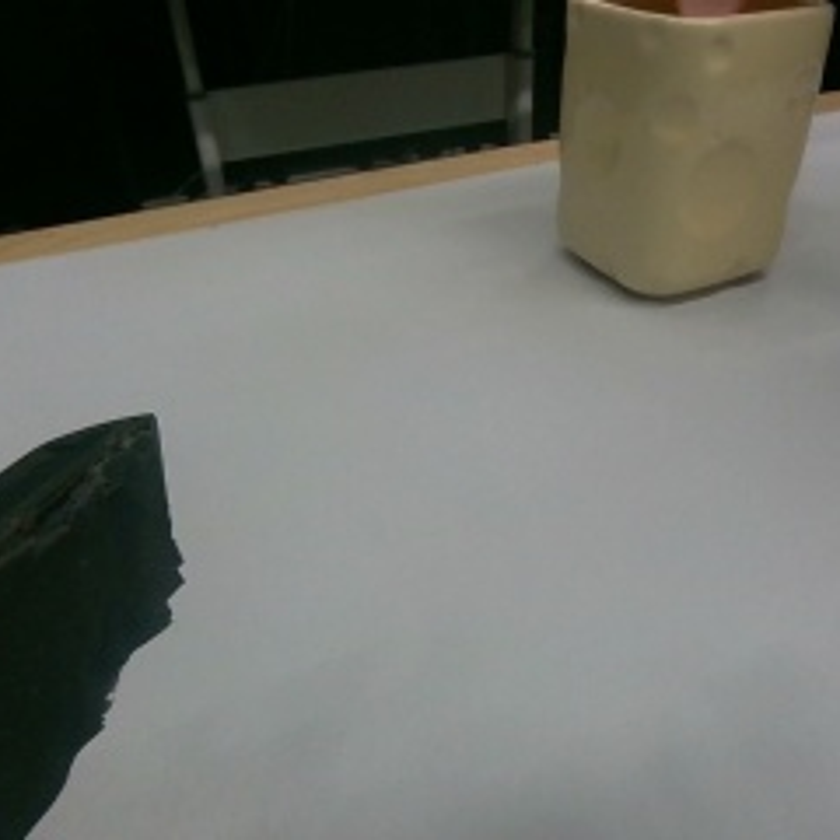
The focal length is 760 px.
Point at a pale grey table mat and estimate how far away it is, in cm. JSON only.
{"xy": [432, 456], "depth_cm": 24.9}
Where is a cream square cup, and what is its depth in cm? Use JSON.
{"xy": [691, 148], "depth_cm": 28.4}
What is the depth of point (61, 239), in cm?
44.7
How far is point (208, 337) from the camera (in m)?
0.313
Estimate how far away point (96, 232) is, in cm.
45.5
